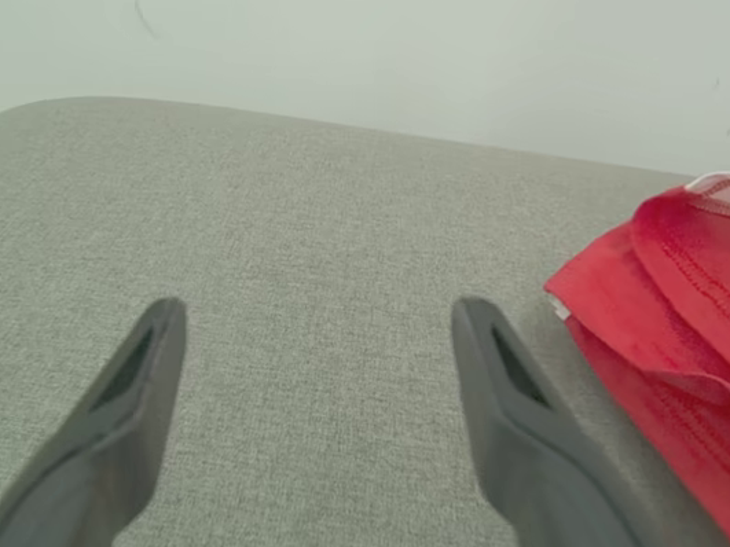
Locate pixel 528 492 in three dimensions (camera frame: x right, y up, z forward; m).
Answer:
(0.020, -0.027, 0.081)

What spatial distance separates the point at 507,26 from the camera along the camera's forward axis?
588 millimetres

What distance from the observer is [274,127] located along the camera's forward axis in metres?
0.44

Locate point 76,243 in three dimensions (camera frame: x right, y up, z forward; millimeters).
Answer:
(-129, 13, 287)

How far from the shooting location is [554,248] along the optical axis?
331 millimetres

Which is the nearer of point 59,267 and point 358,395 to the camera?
point 358,395

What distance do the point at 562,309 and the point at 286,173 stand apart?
183 mm

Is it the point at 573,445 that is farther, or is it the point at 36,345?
the point at 36,345

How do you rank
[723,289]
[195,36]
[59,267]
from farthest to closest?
[195,36], [59,267], [723,289]

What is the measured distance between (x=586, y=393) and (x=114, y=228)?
0.702ft

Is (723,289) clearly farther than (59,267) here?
No

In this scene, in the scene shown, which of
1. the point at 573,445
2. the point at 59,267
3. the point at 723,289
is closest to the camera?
the point at 573,445

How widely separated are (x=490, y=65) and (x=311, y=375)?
0.45 metres

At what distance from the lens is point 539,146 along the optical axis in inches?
25.09

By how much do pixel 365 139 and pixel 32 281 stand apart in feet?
0.78

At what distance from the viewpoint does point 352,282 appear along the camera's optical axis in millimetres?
285

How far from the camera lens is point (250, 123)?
44.4 cm

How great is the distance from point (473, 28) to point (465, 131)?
9.1 centimetres

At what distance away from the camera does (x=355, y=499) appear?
0.20 metres

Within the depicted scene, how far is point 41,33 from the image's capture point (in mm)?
605

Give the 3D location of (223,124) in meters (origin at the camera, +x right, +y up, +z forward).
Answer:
(-0.094, 0.098, 0.434)

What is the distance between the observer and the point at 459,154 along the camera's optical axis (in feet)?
1.43

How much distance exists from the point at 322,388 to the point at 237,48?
18.02 inches
